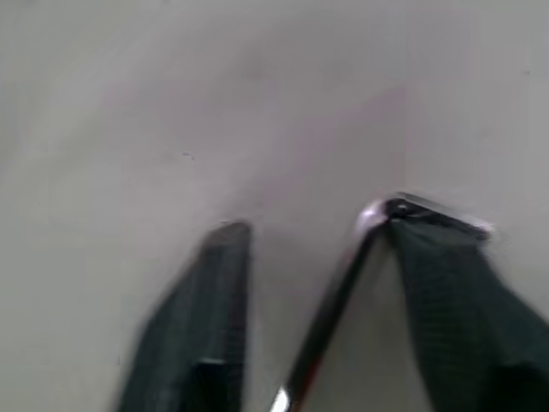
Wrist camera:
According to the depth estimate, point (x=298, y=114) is 11.1 cm from the camera.
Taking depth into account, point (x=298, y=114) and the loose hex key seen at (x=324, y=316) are 5.0 cm apart.
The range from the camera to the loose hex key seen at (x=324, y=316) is 9.2 cm.
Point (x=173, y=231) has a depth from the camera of 10.7 cm.
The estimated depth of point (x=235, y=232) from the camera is 9.7 cm.
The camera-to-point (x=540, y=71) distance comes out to 10.6 cm.
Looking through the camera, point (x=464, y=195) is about 9.7 cm away.
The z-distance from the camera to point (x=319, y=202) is 10.2 cm.
